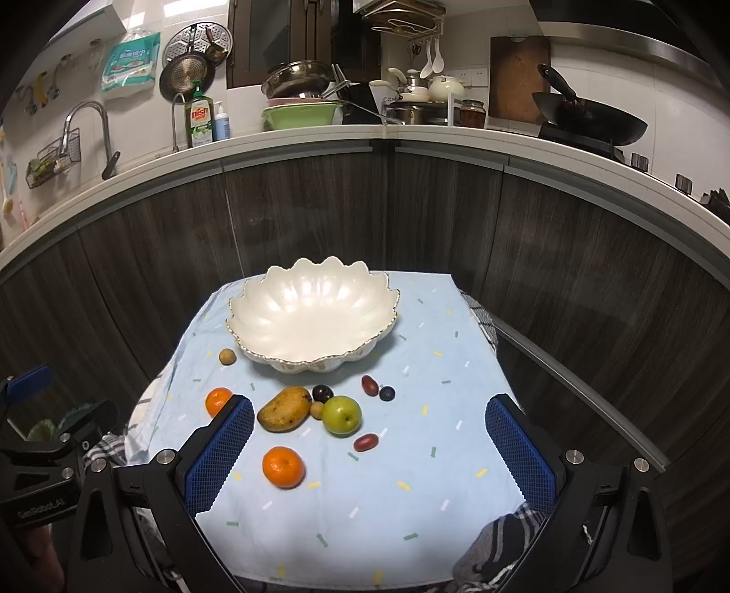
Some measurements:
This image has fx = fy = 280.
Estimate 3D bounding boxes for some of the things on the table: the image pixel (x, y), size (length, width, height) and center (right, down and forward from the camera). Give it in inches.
1. green apple: [341, 415]; [1.7, 1.4, 1.5]; [-1.1, 5.7, 12.2] in

